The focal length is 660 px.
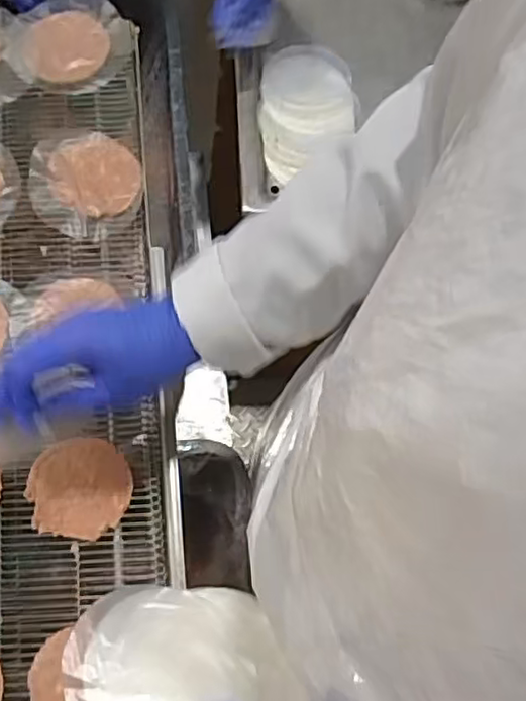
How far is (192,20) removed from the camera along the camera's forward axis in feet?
3.581

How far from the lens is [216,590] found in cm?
44.0

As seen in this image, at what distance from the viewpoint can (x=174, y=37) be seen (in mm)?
952

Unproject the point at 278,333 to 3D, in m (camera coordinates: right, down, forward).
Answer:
(0.006, -0.009, 0.448)

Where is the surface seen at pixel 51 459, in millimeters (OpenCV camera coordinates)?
(-181, 93, 528)

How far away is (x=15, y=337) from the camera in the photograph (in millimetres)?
552

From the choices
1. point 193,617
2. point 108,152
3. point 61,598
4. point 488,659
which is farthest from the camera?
point 108,152

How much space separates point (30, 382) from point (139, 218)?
0.862 feet

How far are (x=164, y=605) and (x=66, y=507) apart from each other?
0.436ft

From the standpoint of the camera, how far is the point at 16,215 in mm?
621

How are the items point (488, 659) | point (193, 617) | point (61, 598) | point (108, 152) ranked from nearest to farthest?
point (488, 659) < point (193, 617) < point (61, 598) < point (108, 152)

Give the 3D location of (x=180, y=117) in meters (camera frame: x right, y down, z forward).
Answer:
(-0.121, -0.307, 0.925)

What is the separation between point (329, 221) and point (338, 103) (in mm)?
627

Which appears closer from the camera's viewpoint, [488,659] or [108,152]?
[488,659]

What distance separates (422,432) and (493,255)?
48mm

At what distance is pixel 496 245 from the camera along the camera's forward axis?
0.593ft

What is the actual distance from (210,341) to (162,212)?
630mm

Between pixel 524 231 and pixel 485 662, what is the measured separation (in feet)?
0.350

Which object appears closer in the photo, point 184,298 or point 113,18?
point 184,298

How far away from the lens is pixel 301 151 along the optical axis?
94.8 cm

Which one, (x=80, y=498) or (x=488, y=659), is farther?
(x=80, y=498)

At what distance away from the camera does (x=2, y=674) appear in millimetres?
458

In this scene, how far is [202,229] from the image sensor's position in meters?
1.170
